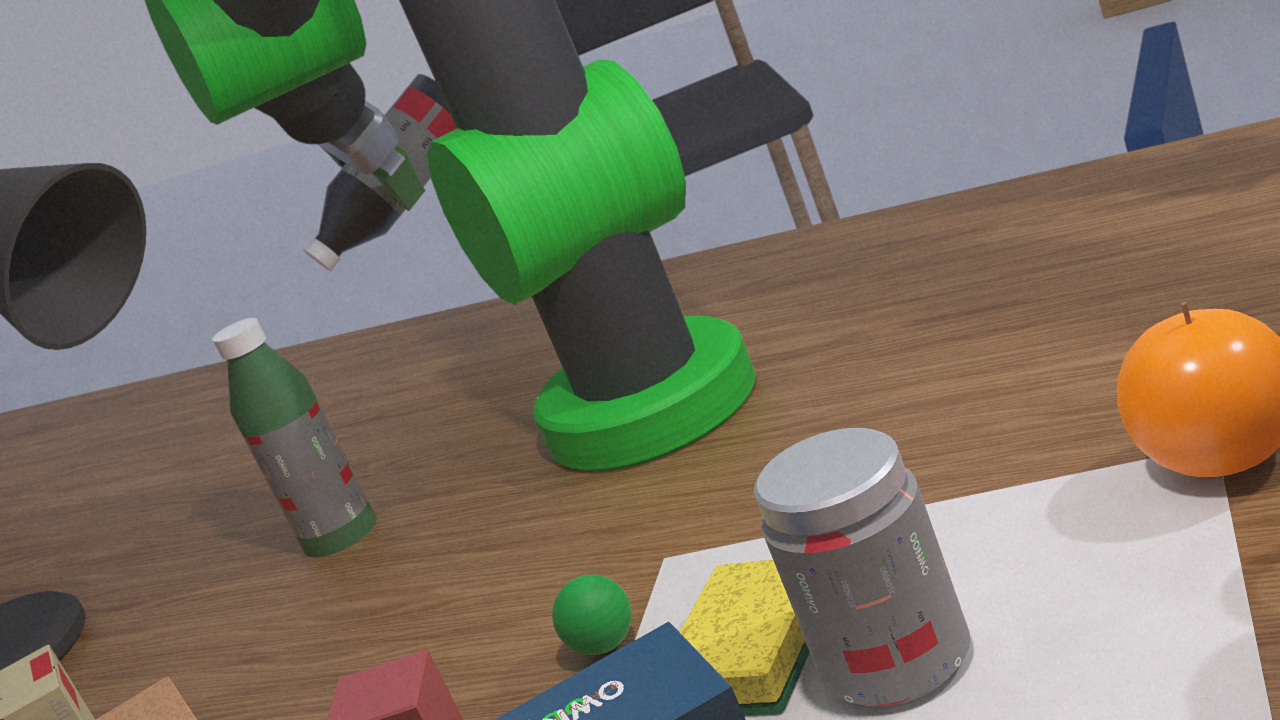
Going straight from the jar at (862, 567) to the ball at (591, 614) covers 18.0 centimeters.
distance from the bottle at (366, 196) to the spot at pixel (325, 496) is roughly 39.5 centimeters
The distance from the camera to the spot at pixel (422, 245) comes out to 421.0 centimeters.
